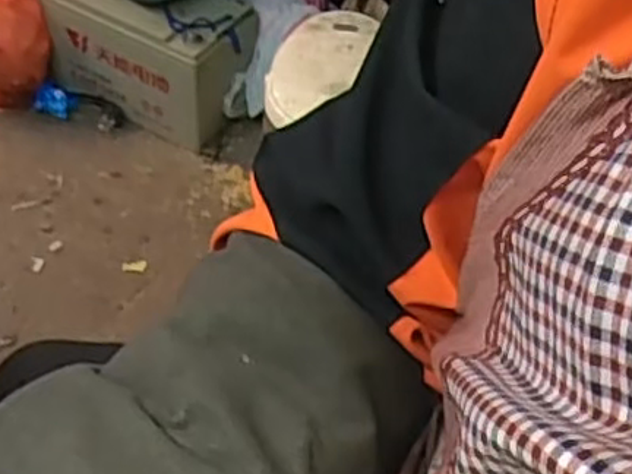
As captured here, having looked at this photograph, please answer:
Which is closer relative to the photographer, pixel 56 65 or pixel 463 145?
pixel 463 145

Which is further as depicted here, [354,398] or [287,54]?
[287,54]

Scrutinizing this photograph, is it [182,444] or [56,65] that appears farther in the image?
[56,65]

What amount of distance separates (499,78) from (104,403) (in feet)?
0.50

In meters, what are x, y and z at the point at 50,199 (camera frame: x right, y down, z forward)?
(-0.447, -0.063, 1.567)

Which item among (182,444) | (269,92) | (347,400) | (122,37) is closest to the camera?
(182,444)

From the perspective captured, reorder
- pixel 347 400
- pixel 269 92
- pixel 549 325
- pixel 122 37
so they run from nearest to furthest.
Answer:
pixel 549 325 → pixel 347 400 → pixel 269 92 → pixel 122 37

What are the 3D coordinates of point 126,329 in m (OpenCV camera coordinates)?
(-0.290, 0.142, 1.427)

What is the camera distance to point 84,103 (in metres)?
1.74

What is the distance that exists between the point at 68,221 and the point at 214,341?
4.199 feet

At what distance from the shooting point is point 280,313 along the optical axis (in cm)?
31.9

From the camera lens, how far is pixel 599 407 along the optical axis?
8.07 inches

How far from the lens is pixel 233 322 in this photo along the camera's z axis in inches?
12.47

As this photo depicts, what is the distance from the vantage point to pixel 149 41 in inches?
61.88

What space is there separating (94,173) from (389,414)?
1.35 m

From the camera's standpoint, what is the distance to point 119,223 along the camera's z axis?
5.082 feet

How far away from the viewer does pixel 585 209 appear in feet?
0.71

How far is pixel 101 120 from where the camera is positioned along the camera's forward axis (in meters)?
1.70

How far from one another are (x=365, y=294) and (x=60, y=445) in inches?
4.80

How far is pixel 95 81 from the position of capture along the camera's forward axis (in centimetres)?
171.3

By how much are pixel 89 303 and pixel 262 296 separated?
3.880ft

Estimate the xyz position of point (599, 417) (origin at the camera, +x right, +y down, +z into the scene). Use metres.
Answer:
(0.062, 0.040, 0.205)
